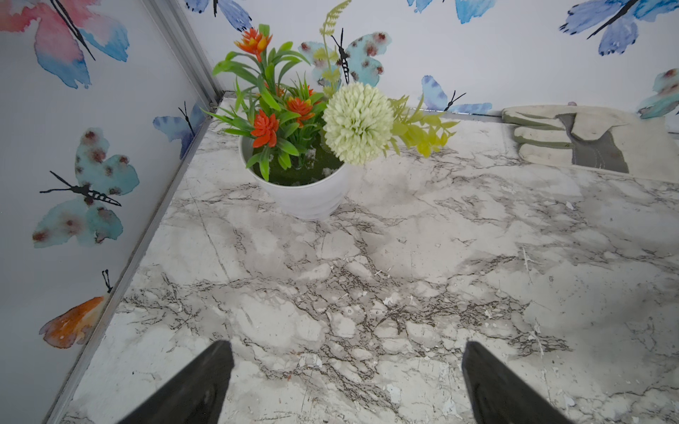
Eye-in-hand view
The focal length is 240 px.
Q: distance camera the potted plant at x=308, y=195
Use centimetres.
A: Roughly 24.7 centimetres from the viewpoint.
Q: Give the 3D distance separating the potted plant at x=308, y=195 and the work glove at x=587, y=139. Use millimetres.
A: Somewhere around 460 millimetres.
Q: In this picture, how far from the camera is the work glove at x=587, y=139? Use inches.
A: Close to 15.0 inches.
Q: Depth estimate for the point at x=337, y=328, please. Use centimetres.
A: About 28.6 centimetres from the camera.
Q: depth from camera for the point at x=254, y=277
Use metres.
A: Somewhere near 0.312 metres.
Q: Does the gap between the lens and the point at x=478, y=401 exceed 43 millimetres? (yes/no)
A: Yes.
